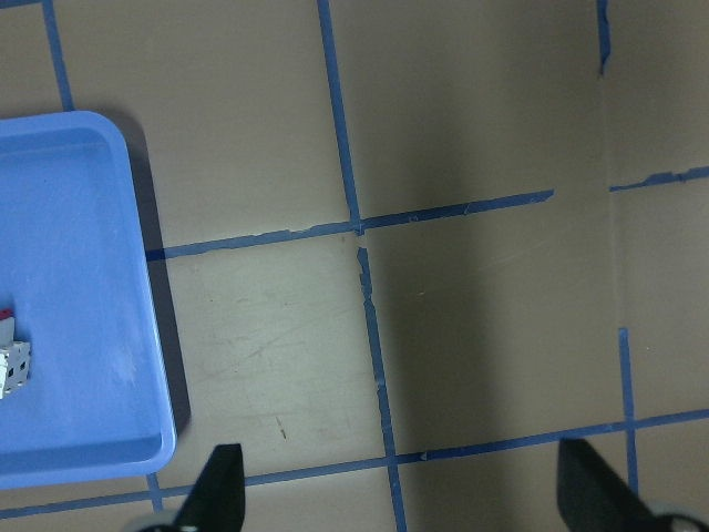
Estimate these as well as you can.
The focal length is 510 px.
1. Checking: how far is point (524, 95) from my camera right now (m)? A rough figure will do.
Around 0.46 meters
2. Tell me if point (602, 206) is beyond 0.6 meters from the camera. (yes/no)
No
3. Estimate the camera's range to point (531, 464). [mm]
Around 519 millimeters
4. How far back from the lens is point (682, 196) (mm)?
Around 479 millimeters
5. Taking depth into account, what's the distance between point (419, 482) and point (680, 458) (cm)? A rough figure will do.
Around 27 centimeters
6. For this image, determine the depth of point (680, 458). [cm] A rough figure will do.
Around 52 centimeters
